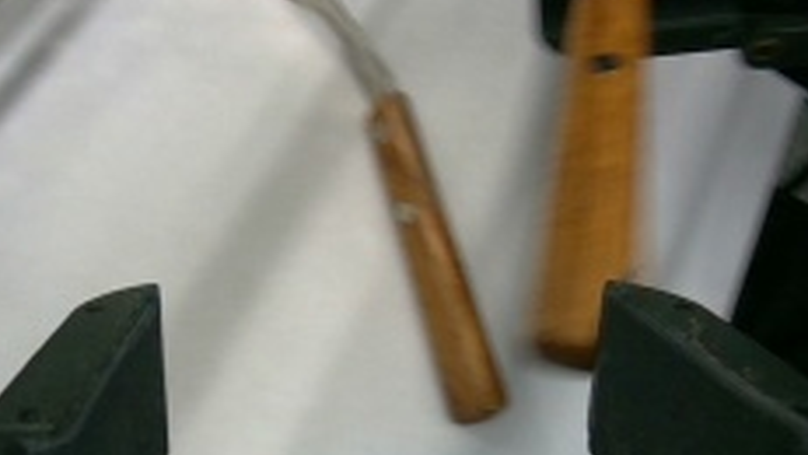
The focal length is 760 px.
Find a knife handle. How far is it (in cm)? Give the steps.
Position in the image: (442, 288)
Edge pixels: (385, 95), (481, 417)
Size in pixels = √((481 − 385)² + (417 − 95)²) = 336 px
Actual size ≈ 9.7 cm
Distance from the camera = focal length × actual size / size in pixels = 760 × 9.7 / 336 = 21.9 cm
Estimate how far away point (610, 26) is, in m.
0.163
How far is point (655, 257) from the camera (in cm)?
24.0
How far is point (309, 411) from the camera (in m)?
0.204
